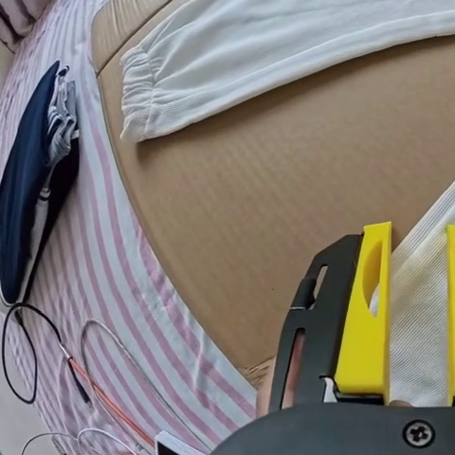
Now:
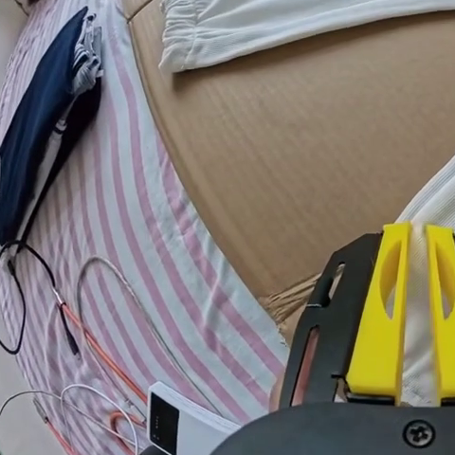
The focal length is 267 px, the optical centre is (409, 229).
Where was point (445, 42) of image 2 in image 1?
[409, 82]
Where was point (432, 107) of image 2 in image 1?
[394, 165]
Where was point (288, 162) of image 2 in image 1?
[249, 239]
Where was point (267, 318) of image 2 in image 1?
[248, 385]
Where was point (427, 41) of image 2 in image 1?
[389, 83]
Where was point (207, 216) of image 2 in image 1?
[182, 292]
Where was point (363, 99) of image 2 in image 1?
[319, 163]
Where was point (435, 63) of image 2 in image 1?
[397, 110]
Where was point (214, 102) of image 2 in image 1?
[176, 174]
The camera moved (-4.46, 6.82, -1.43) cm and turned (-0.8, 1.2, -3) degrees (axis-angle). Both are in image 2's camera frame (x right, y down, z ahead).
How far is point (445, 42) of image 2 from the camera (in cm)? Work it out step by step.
Same point in image 1: (409, 82)
Lens distortion: too large to triangulate
Depth ≈ 29.9 cm
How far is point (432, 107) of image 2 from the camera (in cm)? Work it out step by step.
Same point in image 1: (394, 165)
Lens distortion: too large to triangulate
Depth ≈ 28.8 cm
